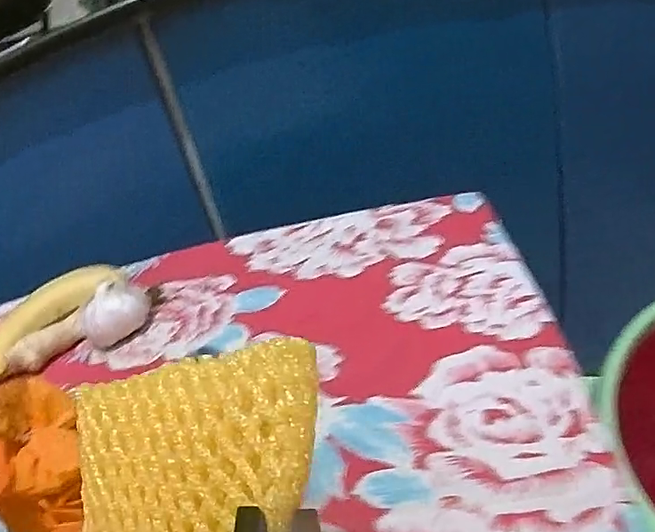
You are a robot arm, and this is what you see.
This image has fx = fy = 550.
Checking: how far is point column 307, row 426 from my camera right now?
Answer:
0.13 m
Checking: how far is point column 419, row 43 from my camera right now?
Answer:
0.60 m
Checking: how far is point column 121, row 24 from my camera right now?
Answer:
0.53 m
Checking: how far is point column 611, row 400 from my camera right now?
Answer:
0.25 m
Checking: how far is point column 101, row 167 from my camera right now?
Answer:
0.59 m
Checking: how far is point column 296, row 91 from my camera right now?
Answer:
0.60 m
